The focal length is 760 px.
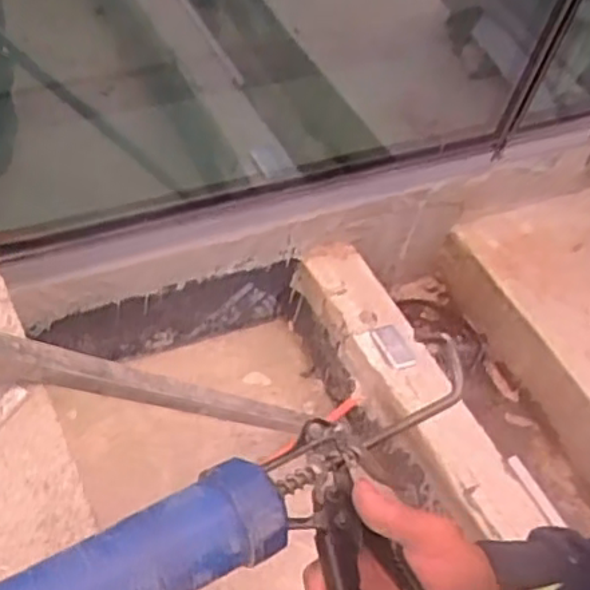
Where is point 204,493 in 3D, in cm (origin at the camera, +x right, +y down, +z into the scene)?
(-4.9, 10.8, 40.1)

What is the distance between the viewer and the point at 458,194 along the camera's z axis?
1.854 meters

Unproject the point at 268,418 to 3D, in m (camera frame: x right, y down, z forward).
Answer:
(-0.046, 0.211, 1.289)

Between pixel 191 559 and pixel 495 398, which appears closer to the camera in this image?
pixel 191 559

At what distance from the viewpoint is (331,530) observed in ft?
1.428

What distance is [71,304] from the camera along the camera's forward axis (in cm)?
147.5

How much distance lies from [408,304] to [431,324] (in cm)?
7.9

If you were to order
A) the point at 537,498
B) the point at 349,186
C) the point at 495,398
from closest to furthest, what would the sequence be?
1. the point at 537,498
2. the point at 349,186
3. the point at 495,398

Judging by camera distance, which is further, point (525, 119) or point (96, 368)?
point (525, 119)

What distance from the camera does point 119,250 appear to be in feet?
4.726

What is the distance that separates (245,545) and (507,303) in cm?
160.1

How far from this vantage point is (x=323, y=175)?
5.270 ft

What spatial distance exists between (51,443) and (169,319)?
937mm

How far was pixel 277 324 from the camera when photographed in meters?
1.852

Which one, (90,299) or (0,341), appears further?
(90,299)

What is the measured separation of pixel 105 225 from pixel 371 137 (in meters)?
1.399

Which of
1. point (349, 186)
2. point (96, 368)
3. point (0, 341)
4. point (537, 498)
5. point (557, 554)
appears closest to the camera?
point (557, 554)

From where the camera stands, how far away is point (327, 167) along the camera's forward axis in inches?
63.21

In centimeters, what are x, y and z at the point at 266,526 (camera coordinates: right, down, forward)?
(-1.5, 12.4, 39.6)

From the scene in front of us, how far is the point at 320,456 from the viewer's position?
44.8cm

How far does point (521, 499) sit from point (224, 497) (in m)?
1.130

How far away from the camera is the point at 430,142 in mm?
1699

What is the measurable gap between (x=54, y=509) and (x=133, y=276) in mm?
856
